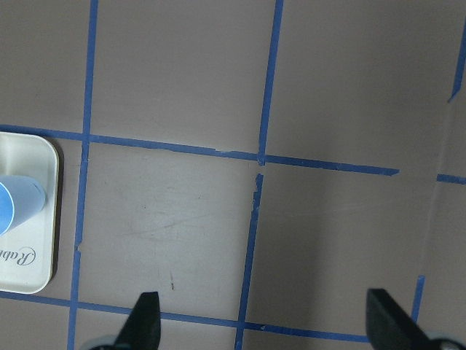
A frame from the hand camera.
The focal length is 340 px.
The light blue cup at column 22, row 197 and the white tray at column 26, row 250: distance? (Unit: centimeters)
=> 11.3 centimeters
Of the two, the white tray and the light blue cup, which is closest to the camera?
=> The light blue cup
